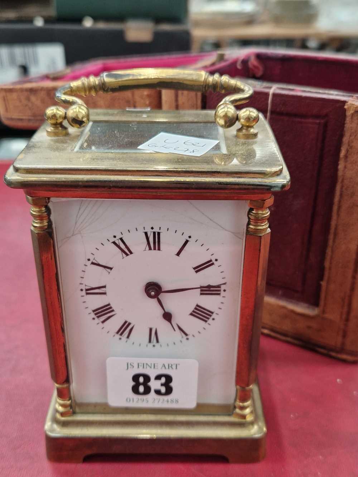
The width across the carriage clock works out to 8.1 centimeters.
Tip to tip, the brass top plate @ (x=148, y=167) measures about 8.7 centimeters.
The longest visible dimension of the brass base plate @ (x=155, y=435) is 8.3 centimeters.
